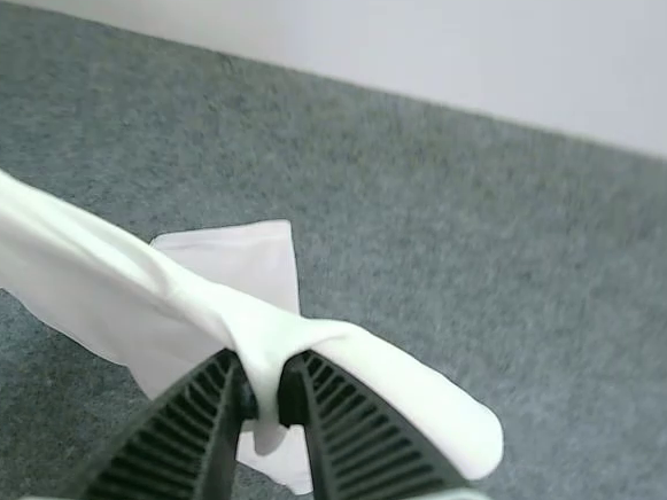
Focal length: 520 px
Of the surface at (63, 20) and the surface at (198, 196), nearest the camera position is the surface at (198, 196).
Of the surface at (52, 454) and the surface at (85, 182), nearest the camera position is the surface at (52, 454).
Of the surface at (243, 411) and the surface at (421, 168), nearest the camera position is the surface at (243, 411).
In camera coordinates, the surface at (356, 210) has a depth of 17.6 in.
The straight-line distance between the surface at (198, 196) and the surface at (63, 20) is 11.9 in.
